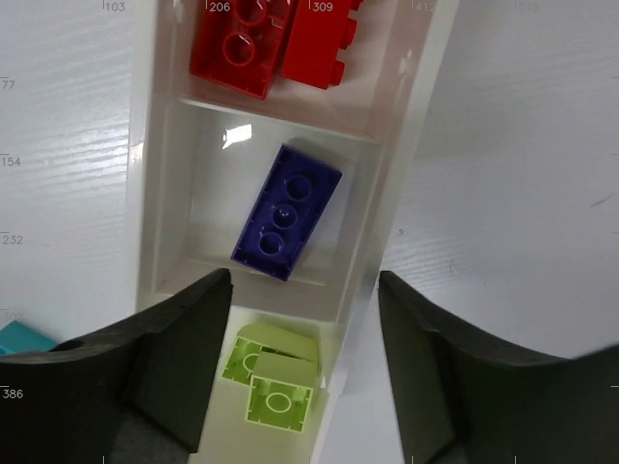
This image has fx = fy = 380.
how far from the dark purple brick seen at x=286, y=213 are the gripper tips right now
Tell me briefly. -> The dark purple brick seen at x=286, y=213 is 47 millimetres away.
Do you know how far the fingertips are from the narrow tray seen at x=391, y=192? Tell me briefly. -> 47 millimetres.
